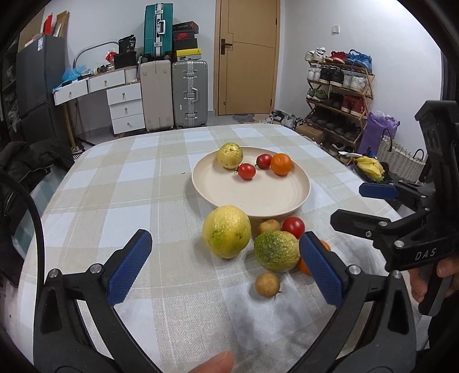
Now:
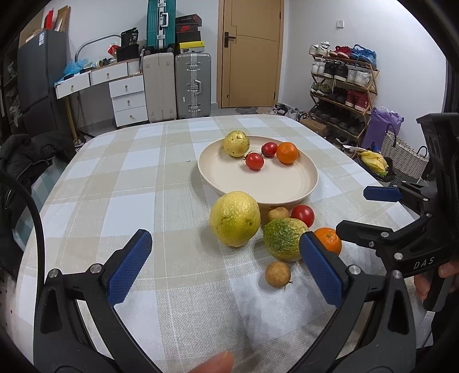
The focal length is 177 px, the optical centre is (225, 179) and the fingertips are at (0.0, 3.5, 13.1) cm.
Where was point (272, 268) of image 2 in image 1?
[261, 279]
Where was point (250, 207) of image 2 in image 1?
[241, 221]
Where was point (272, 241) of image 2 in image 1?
[262, 253]
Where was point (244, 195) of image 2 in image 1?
[235, 210]
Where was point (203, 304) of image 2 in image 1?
[196, 312]
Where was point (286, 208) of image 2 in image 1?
[277, 220]
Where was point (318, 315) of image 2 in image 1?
[307, 324]
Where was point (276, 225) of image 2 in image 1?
[266, 238]
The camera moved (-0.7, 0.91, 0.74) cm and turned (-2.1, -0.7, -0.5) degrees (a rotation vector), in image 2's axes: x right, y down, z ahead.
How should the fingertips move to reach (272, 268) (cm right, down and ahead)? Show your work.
In image 1: (261, 279)
Lens distortion: significant, but it mostly cancels in the depth
Corrected for the turn = (261, 279) rotated by (2.1, 0.7, 0.5) degrees = (262, 271)
Parallax in x = 262 - 272 = -10 px
Pixels from centre = 262 - 225 = 37 px
Depth = (focal length × move right - pixels from centre × move ahead) / parallax = (177 × (-0.7) - 37 × 0.74) / (-10) = (-123.9 - 27.38) / (-10) = -151.28 / (-10) = 15.1 cm
Right of the camera ≈ 4.6 cm
Down from the camera ≈ 8.5 cm
From the fingertips = (right, down, depth) - fingertips = (4.6, 8.5, 15.1) - (0.0, 3.5, 13.1) = (4.6, 5.0, 2.0) cm
Between the fingers? no
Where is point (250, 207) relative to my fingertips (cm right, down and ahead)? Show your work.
In image 1: (241, 221)
Lens distortion: small
Corrected for the turn = (241, 221) rotated by (2.1, 0.7, 0.5) degrees = (243, 214)
Parallax in x = 243 - 250 = -7 px, too small to triangulate
Estimated depth ≈ 16.8 cm
Right of the camera = (x - centre x) × depth / focal length = (250 - 225) × 16.8 / 177 = 2.4 cm
Down from the camera = (y - centre y) × depth / focal length = (207 - 179) × 16.8 / 177 = 2.7 cm
From the fingertips = (right, down, depth) - fingertips = (2.4, 2.7, 16.8) - (0.0, 3.5, 13.1) = (2.4, -0.8, 3.7) cm
Between the fingers? no
